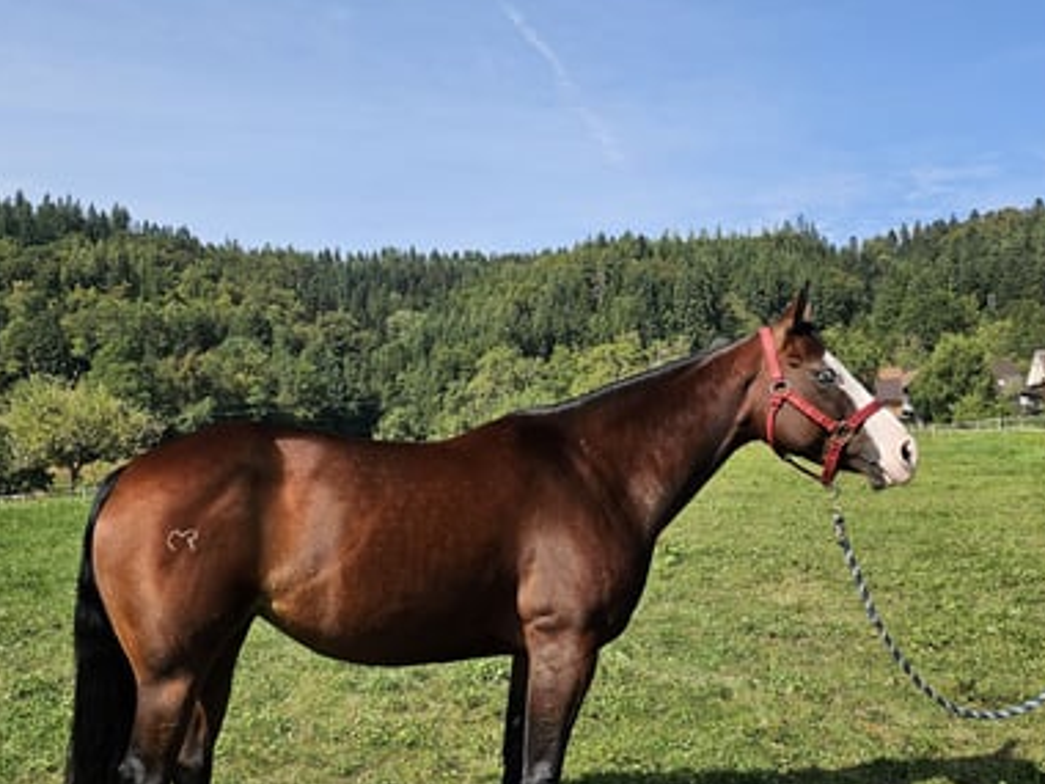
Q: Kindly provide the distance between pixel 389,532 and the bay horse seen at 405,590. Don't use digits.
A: fourteen centimetres
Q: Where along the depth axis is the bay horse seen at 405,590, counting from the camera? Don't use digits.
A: three hundred two centimetres
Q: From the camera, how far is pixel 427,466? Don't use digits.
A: three hundred nine centimetres
